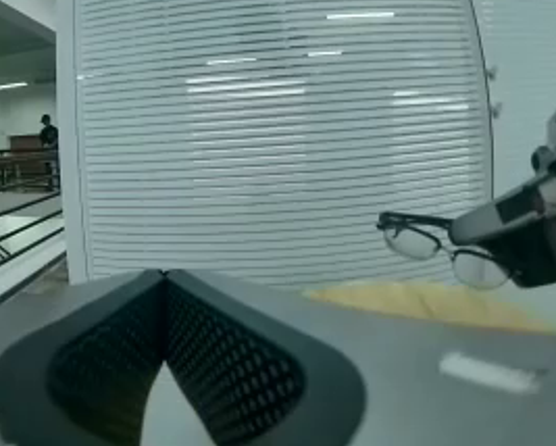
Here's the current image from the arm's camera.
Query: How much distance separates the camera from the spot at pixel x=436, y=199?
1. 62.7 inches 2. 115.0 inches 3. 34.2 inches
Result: 3
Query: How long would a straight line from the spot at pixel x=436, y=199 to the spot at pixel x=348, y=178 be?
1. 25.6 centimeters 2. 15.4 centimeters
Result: 1
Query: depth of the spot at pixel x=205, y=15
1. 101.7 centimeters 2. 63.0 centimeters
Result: 2
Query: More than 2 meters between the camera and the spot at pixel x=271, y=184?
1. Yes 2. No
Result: 2
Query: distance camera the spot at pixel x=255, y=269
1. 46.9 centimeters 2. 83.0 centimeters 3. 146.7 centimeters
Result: 2
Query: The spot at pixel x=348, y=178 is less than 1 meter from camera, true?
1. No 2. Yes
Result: 2
